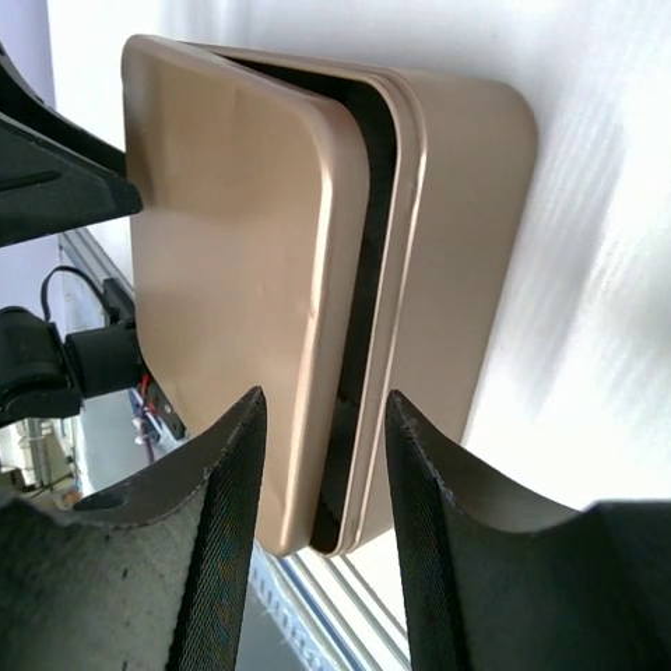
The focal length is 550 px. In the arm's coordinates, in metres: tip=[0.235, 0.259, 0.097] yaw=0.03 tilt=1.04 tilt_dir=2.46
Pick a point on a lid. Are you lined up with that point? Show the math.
Lid: pixel (235, 252)
Spot straight below the gripper: (510, 347)
Offset right in the image: about -0.060 m
Offset up in the image: about 0.034 m
Image right, in the arm's axes = (cos(yaw), sin(yaw)) = (cos(0.03), sin(0.03)) = (1.000, 0.030)
Image up, in the arm's axes = (-sin(yaw), cos(yaw)) = (-0.030, 1.000)
Move = offset right * image right + offset up * image up = -0.060 * (1.000, 0.030) + 0.034 * (-0.030, 1.000) = (-0.061, 0.032) m
Goal = tip + move = (0.235, 0.259) + (-0.061, 0.032) = (0.174, 0.291) m
Length of the move = sqrt((-0.061)^2 + 0.032^2) = 0.069 m
Lined up (within 0.02 m)? 0.069 >= 0.02, so no
